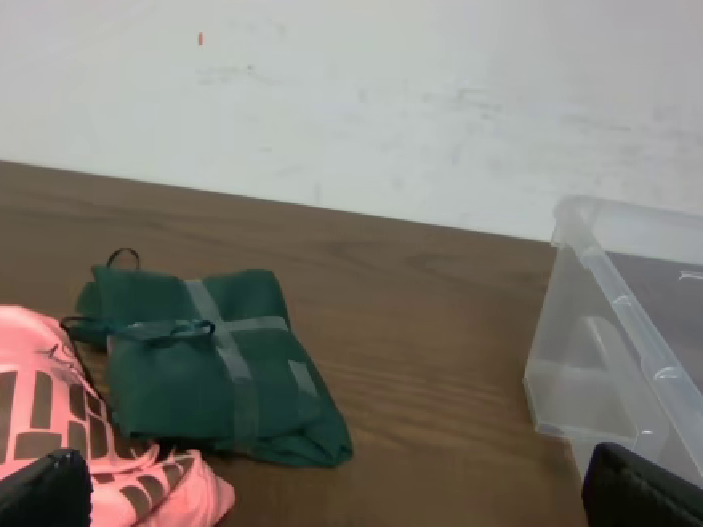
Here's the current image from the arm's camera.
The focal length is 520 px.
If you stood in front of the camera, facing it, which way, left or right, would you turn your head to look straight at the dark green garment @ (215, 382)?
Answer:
right
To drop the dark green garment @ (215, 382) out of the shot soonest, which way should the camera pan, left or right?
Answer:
right
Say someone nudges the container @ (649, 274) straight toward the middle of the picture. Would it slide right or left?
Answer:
left
